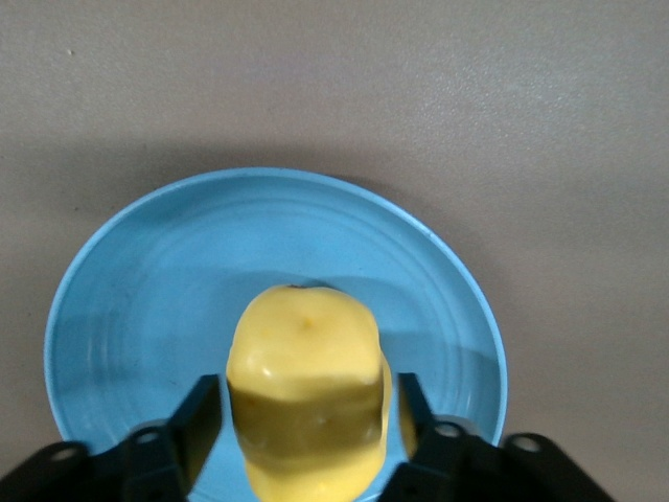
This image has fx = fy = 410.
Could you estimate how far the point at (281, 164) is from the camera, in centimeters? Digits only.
16.6
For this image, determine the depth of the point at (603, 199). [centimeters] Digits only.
16.3
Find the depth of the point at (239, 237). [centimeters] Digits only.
16.9
